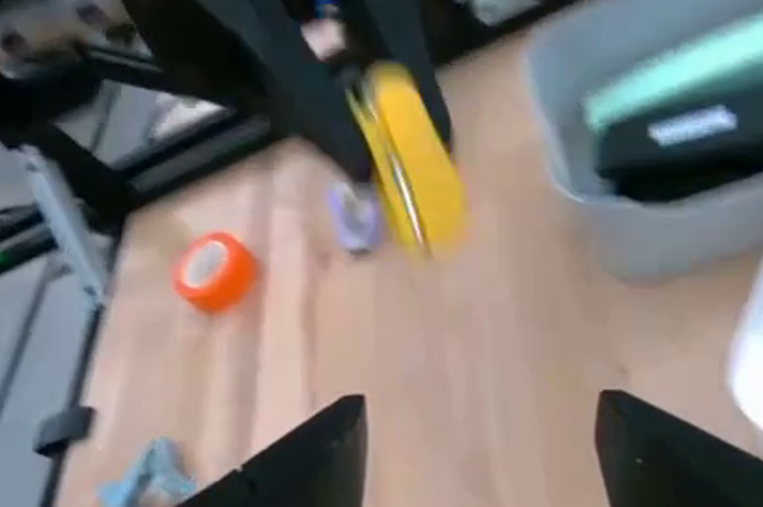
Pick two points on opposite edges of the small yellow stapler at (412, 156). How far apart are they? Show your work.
Real size: about 1.6 cm
Edge pixels: (376, 169), (443, 147)
Size in the image = sqrt((443 - 376)^2 + (169 - 147)^2) = 71 px
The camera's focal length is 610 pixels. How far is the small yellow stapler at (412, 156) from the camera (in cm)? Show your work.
Depth = focal length * real size / size in the image = 610 * 1.6 / 71 = 13.7 cm
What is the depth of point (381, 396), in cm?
36.8
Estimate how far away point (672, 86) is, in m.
0.321
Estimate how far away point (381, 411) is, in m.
0.363
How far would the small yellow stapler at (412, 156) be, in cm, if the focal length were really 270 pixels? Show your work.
Depth = focal length * real size / size in the image = 270 * 1.6 / 71 = 6.1 cm
